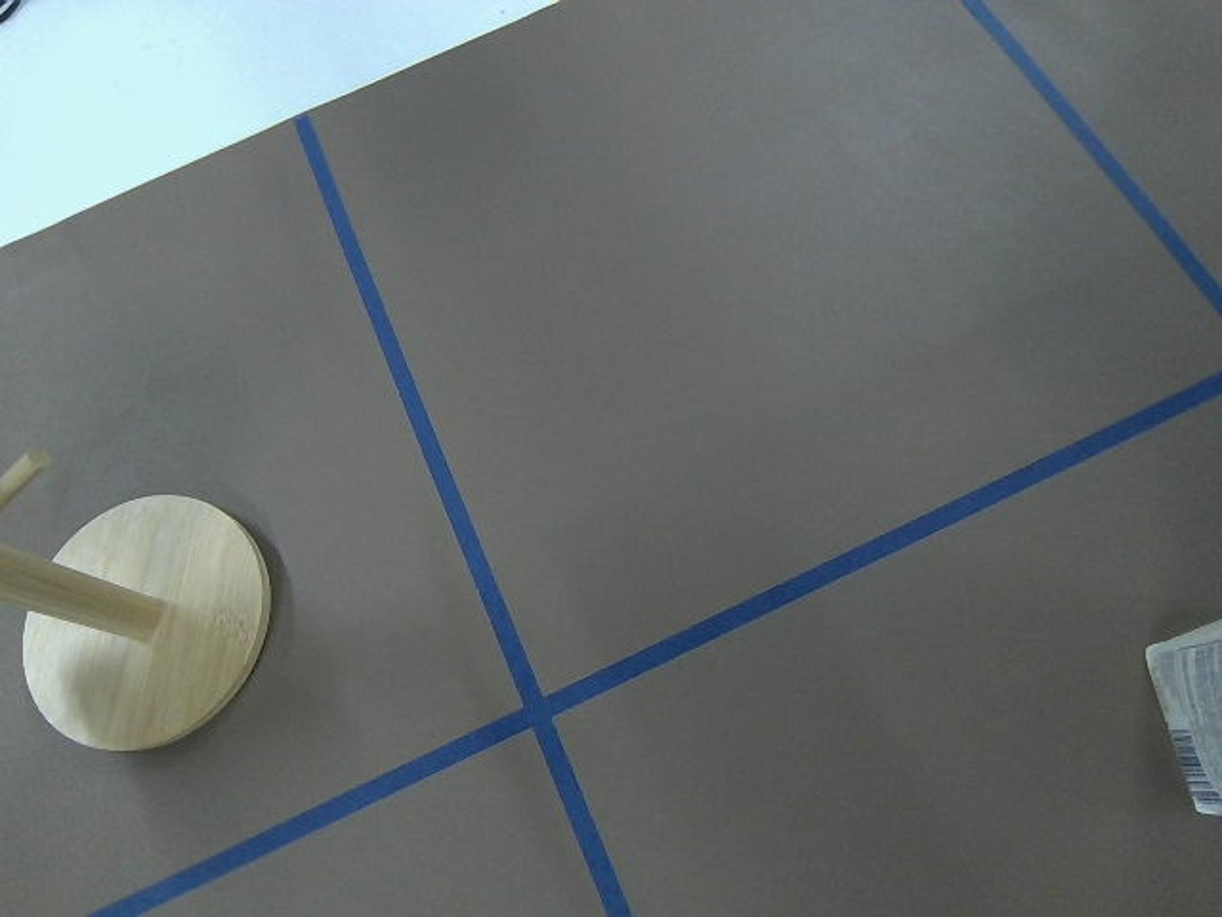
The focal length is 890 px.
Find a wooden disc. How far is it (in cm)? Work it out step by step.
Pixel: (111, 692)
Endpoints: (88, 744), (208, 505)
Size in pixels = sqrt((208 - 88)^2 + (744 - 505)^2) = 267 px
Physical size ≈ 12.6 cm
Distance from the camera = focal length * physical size / size in pixels = 890 * 12.6 / 267 = 42.0 cm
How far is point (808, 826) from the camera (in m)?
0.39
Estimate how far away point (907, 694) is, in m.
0.41
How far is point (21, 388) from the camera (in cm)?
51.2
